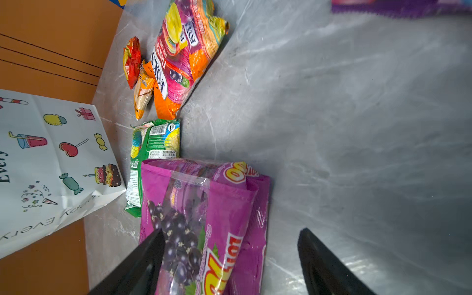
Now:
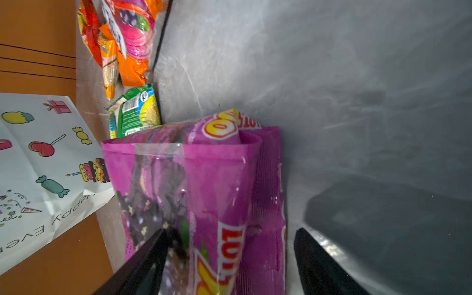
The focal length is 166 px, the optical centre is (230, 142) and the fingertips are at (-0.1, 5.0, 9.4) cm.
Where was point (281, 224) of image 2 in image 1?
[263, 244]
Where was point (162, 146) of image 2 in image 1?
[193, 177]
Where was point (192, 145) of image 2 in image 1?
[216, 182]
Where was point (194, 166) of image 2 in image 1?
[214, 196]
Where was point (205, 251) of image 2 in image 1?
[215, 250]
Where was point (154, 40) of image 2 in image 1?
[189, 92]
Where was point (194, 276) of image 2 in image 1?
[205, 267]
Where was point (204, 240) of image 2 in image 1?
[216, 243]
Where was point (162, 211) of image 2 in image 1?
[185, 221]
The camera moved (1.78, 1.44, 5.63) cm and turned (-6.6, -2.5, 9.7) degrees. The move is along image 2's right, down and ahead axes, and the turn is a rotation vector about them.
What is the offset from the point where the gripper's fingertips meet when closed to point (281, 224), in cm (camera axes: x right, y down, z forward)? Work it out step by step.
Match in image 1: (263, 244)
Lens distortion: small, but non-square pixels can throw off triangulation
Depth by eye ≈ 10.7 cm
Right of the camera ≈ 3.3 cm
Down from the camera ≈ 5.0 cm
From the fingertips = (right, down, depth) - fingertips = (3.3, 5.0, 10.7) - (-0.1, 5.0, 9.4) = (3.4, 0.0, 1.3) cm
Would closing now pinch that exact spot? maybe
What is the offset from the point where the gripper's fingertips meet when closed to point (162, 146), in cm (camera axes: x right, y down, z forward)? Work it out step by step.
Match in image 1: (193, 177)
Lens distortion: small
Corrected for the turn = (193, 177) rotated by (6.6, 2.5, -9.7) degrees = (206, 162)
Disparity in x = 206 - 162 = 44 px
Pixels from centre = 206 - 230 = -24 px
Depth = (focal length * move right - pixels from centre * move ahead) / disparity = (166 * 1.78 - (-24) * 5.63) / 44 = (295.48 - (-135.12)) / 44 = 430.6 / 44 = 9.8 cm
Right of the camera = (x - centre x) * depth / focal length = (162 - 230) * 9.8 / 166 = -4.0 cm
Down from the camera = (y - centre y) * depth / focal length = (146 - 142) * 9.8 / 166 = 0.2 cm
From the fingertips = (right, down, depth) - fingertips = (-4.0, 0.2, 9.8) - (-0.1, 5.0, 9.4) = (-3.9, -4.8, 0.4) cm
Would closing now pinch that exact spot? no
